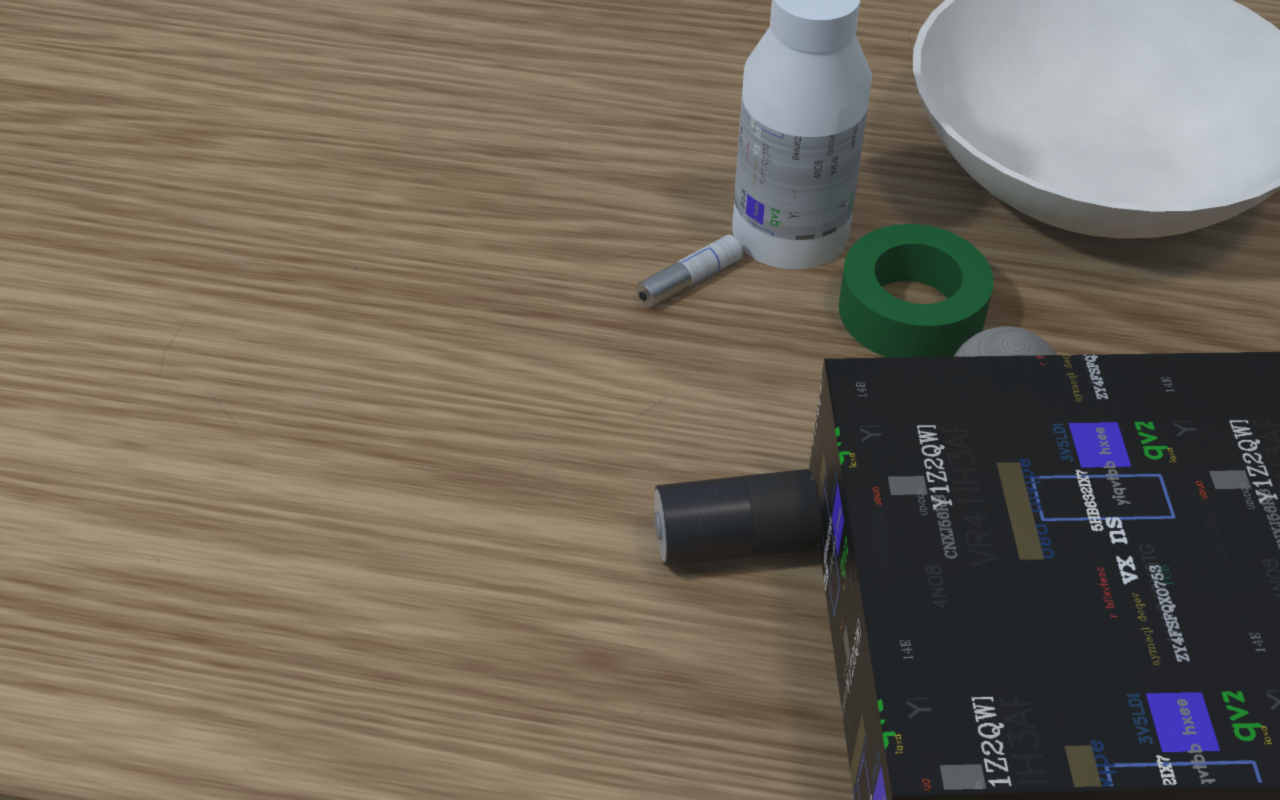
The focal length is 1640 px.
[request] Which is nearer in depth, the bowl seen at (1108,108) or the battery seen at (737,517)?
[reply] the battery
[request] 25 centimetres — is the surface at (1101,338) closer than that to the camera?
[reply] no
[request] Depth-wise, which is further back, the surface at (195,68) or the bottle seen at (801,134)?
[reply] the surface at (195,68)
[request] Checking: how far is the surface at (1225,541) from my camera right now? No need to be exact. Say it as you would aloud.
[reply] forty-seven centimetres
